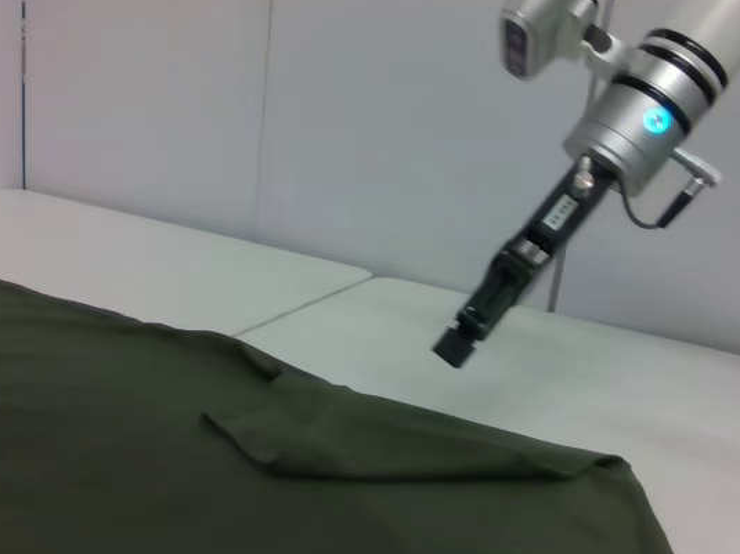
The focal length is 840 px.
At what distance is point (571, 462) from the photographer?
532 millimetres

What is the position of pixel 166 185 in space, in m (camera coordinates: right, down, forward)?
(-0.263, -0.119, 1.087)

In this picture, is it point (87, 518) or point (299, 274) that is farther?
point (299, 274)

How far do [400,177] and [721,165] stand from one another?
0.325 meters

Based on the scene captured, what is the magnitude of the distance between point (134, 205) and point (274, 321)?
17.27 inches

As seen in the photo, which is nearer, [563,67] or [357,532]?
[357,532]

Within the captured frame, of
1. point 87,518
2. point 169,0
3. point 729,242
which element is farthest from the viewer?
point 169,0

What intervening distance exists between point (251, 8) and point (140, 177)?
0.880ft

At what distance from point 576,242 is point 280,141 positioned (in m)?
0.365

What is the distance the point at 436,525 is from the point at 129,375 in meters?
0.259

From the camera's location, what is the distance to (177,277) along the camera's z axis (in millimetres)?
853

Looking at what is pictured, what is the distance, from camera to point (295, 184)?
3.313 feet

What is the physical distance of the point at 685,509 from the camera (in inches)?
20.16

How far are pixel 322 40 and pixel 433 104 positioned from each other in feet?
0.496

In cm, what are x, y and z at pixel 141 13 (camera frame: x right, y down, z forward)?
(-28.3, -32.8, 105.1)

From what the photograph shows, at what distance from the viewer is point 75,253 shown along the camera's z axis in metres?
0.891

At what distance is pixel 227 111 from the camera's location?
3.375 feet

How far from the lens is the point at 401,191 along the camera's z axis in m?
0.955

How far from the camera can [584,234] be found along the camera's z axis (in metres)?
0.880

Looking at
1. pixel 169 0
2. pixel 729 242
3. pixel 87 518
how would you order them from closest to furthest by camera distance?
pixel 87 518
pixel 729 242
pixel 169 0

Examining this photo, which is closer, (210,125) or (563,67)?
(563,67)

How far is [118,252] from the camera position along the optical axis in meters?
0.919

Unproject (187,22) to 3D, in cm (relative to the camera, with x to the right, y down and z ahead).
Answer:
(-22.1, -30.9, 102.8)
